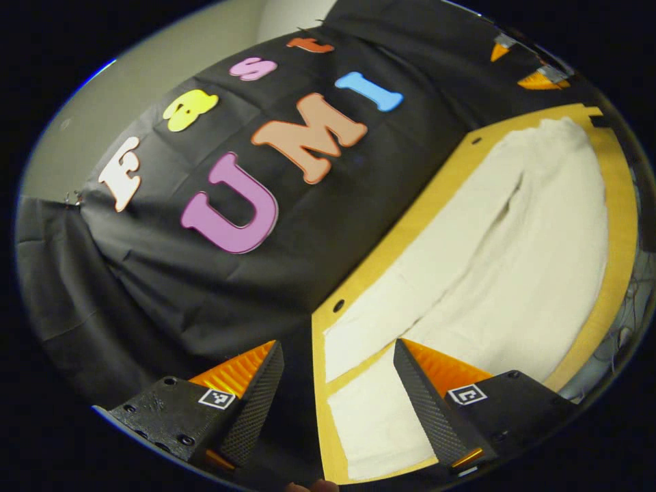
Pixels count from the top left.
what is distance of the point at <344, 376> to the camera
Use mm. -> about 374 mm
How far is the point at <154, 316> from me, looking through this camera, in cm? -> about 60.5 cm
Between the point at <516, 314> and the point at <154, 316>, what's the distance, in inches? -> about 39.9 in
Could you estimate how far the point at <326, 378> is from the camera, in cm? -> about 41.0 cm
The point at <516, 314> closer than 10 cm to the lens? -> nope
